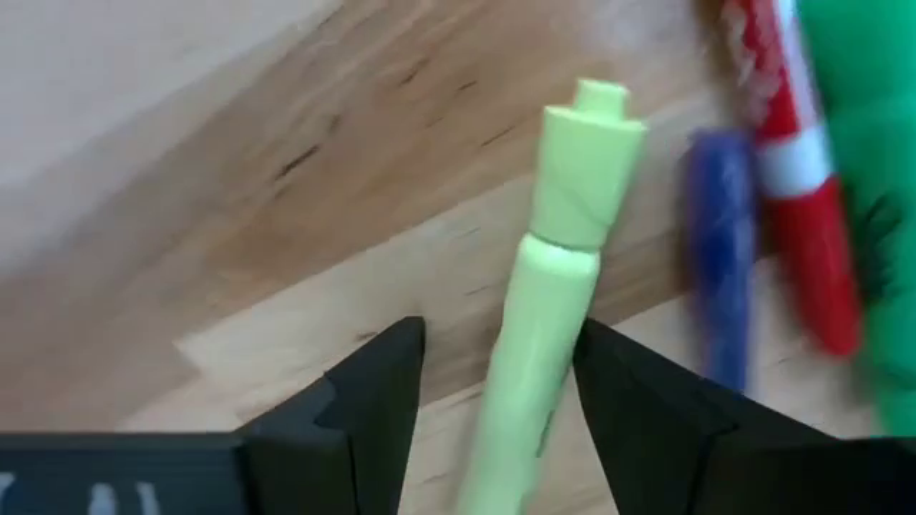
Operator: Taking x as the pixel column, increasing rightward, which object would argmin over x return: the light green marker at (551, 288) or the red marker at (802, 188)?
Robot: the light green marker
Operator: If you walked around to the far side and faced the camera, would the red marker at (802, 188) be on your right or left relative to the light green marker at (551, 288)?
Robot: left
